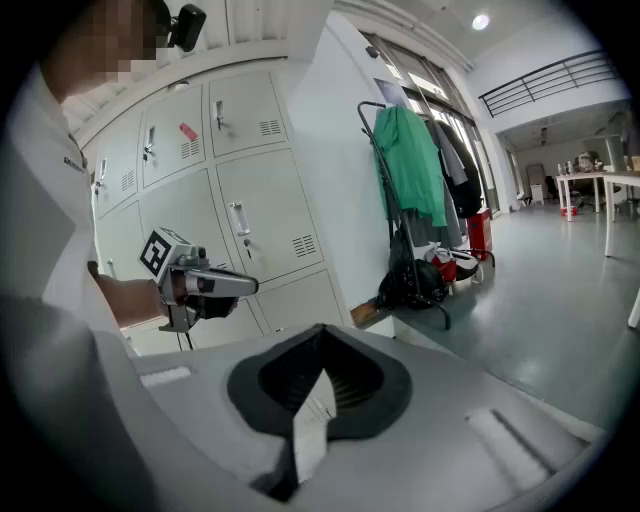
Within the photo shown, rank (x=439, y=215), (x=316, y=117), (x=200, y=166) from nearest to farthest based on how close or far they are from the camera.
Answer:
(x=200, y=166) < (x=439, y=215) < (x=316, y=117)

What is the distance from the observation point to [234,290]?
0.647 feet

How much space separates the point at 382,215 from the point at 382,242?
21.5cm

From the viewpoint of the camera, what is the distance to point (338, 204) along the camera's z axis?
1.014 metres

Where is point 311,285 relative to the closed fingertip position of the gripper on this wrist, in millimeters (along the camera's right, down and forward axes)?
(-39, 73, 451)

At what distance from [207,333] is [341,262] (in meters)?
0.863

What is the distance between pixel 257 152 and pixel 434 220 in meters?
0.902

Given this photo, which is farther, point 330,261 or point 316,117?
point 316,117

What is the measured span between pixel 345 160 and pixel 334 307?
38.75 inches

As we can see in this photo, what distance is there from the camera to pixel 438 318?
0.881 meters

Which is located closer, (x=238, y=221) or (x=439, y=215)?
(x=238, y=221)

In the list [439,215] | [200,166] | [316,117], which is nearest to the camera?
[200,166]

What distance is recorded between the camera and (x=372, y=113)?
103.2cm

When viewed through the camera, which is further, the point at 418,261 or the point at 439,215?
the point at 418,261

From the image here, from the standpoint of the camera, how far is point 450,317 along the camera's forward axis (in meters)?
0.755

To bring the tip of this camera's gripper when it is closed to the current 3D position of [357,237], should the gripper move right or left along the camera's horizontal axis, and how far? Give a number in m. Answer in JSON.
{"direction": "right", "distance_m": 0.251}

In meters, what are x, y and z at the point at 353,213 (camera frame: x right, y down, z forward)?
(0.212, -0.275, 1.058)

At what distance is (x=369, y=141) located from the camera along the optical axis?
1.052 m

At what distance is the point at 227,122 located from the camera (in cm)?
40.6

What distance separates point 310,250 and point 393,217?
71.9cm

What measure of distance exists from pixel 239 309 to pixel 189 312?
0.347m

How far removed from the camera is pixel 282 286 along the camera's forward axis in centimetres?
52.3

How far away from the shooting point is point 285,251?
51.8 cm

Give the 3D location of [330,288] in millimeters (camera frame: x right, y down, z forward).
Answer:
(26, 143, 582)

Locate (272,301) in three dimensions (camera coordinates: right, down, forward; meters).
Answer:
(-0.184, 0.179, 0.515)

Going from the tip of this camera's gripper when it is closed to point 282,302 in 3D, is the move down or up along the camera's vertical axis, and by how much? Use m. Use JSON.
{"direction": "down", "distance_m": 0.132}

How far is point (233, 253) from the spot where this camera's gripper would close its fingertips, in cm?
46.2
